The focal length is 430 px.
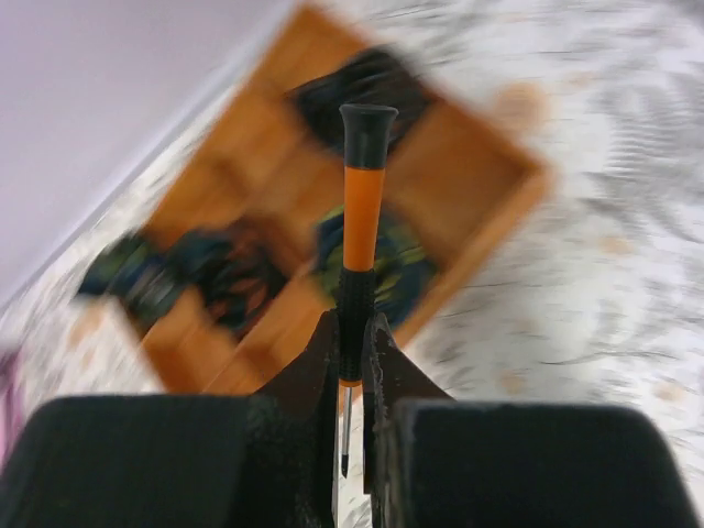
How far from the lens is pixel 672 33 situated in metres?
0.285

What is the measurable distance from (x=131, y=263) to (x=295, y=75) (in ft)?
0.742

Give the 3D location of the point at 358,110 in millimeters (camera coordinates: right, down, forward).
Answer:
(1, -41, 110)

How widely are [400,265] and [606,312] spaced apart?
0.139 meters

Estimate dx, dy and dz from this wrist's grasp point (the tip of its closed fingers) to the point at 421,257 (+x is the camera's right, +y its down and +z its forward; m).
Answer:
(0.044, -0.026, 0.134)

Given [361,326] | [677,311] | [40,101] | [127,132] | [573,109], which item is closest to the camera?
[361,326]

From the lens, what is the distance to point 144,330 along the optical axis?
16.02 inches

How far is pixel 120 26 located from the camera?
38.3 centimetres

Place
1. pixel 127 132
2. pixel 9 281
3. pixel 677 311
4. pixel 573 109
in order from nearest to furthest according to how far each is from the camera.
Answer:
pixel 677 311 → pixel 573 109 → pixel 127 132 → pixel 9 281

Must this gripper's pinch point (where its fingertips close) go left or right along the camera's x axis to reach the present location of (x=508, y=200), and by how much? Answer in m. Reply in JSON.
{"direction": "right", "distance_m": 0.096}

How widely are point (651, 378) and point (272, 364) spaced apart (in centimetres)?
27.9

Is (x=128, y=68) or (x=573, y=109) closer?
(x=573, y=109)

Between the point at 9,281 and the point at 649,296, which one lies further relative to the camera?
the point at 9,281

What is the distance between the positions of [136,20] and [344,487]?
0.446 metres

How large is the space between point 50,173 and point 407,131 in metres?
0.413

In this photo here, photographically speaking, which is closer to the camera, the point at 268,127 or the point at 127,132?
the point at 268,127

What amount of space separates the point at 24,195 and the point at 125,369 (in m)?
0.227

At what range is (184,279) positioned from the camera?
358mm

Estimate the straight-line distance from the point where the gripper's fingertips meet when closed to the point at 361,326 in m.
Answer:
0.020

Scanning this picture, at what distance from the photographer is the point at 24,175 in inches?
18.09

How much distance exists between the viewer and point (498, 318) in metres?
0.311

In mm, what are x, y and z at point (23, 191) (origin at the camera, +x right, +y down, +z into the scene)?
(-372, -86, 477)

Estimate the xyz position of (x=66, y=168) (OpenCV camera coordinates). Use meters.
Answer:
(-0.325, -0.113, 0.479)

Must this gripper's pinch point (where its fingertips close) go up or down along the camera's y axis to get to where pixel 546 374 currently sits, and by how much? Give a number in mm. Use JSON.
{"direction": "down", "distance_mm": 54}

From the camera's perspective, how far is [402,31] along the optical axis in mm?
377

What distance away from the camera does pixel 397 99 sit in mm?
291

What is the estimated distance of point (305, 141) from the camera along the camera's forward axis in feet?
1.159
